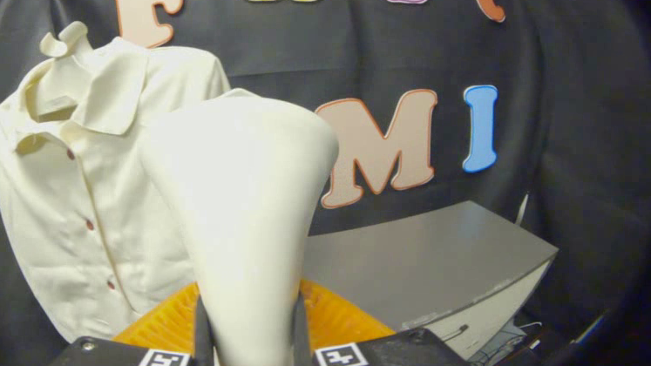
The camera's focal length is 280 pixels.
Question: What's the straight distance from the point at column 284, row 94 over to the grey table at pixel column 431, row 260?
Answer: roughly 491 millimeters

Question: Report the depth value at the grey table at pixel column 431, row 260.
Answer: roughly 434 millimeters

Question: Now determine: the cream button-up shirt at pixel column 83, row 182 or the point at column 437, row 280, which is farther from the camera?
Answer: the point at column 437, row 280

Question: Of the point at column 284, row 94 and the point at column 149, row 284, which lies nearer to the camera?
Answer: the point at column 149, row 284

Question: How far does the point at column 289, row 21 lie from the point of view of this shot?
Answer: roughly 548 millimeters

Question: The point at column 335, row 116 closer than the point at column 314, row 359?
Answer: no

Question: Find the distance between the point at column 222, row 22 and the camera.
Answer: roughly 514 millimeters

